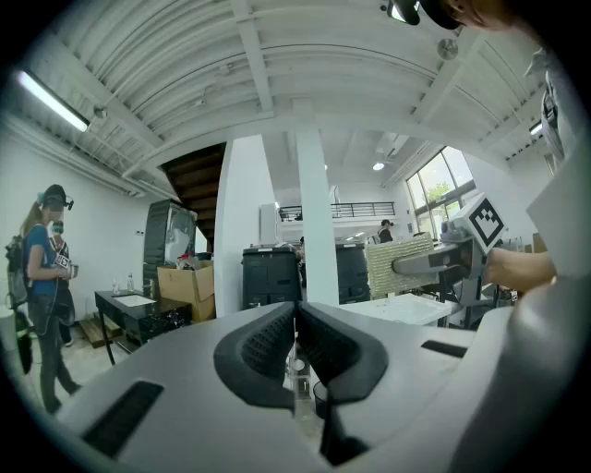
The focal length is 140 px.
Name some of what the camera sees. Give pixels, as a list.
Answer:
- ribbed white ceiling (259, 84)

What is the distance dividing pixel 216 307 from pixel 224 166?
154.3 cm

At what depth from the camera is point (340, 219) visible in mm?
6523

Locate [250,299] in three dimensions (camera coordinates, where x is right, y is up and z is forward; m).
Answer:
(-0.435, -0.647, 1.255)

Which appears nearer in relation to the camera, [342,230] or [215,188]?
[215,188]

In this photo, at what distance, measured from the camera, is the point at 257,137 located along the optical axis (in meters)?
2.581

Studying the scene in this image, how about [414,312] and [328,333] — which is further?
[414,312]

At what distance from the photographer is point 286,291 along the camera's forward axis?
1.268 m

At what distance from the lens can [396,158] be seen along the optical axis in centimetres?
500.8

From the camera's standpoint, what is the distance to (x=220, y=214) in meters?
1.341

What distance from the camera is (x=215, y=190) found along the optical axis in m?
2.224

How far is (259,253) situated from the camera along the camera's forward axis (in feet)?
4.372

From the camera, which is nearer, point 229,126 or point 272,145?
point 229,126

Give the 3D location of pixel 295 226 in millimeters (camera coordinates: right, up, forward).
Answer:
(-12, 329, 6542)

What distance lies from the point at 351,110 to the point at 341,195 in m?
5.520

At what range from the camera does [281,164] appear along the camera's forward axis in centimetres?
499.5

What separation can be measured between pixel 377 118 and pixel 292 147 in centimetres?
355.2

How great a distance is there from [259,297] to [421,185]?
7988 mm
